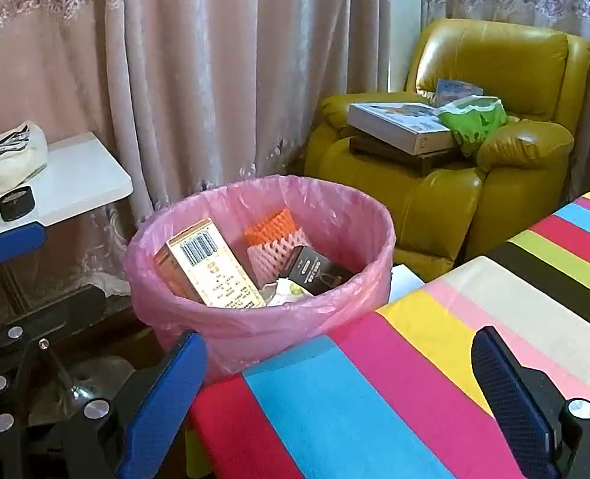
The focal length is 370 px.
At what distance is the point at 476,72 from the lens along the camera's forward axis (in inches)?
52.65

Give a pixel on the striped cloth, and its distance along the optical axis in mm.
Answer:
(547,331), 229 mm

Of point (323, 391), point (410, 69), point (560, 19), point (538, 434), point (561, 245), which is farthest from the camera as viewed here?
point (410, 69)

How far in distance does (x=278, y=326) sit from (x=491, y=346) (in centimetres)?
16.6

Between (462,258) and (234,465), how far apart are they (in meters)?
1.003

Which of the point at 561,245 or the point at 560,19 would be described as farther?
the point at 560,19

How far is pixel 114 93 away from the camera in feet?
2.911

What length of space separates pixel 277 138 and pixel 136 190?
650 millimetres

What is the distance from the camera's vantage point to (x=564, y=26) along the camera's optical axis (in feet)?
3.779

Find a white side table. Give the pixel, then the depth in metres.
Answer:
(85, 176), 0.601 metres

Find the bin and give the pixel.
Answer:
[259,320]

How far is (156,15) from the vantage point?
0.913m

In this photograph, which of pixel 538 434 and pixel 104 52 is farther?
pixel 104 52

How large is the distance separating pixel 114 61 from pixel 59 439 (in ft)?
3.415

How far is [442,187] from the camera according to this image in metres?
1.000

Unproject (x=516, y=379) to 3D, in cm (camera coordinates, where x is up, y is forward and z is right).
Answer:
(-3.6, 7.7, 5.5)

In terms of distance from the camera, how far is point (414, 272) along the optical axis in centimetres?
106.3

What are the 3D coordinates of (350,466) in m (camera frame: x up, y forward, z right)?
(-0.123, 0.172, 0.027)

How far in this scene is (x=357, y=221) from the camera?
37.7 centimetres

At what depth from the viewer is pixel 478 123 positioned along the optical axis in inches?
43.90
